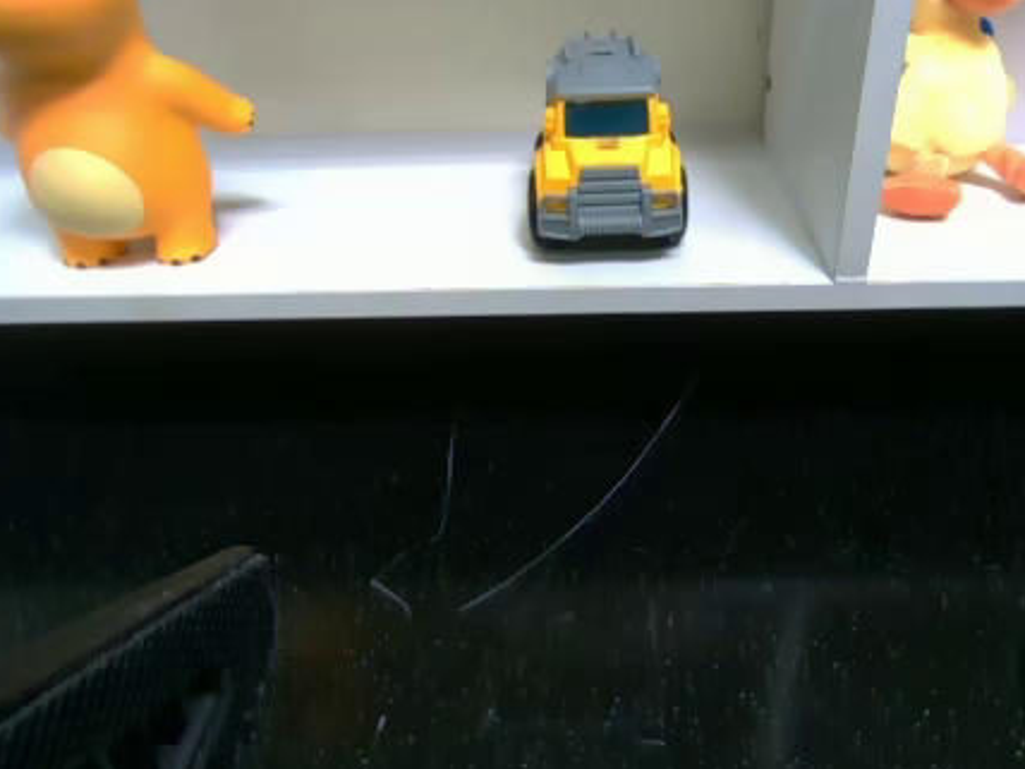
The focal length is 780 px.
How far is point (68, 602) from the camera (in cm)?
29.3
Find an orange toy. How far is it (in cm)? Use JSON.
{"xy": [29, 1], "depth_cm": 24.8}
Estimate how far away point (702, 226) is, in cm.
33.6
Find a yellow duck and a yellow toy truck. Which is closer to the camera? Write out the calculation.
Yellow duck: pixel (954, 85), depth: about 33.7 cm
Yellow toy truck: pixel (609, 171), depth: about 28.6 cm
Depths: 28.6 < 33.7
Answer: yellow toy truck
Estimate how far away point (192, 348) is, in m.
0.445
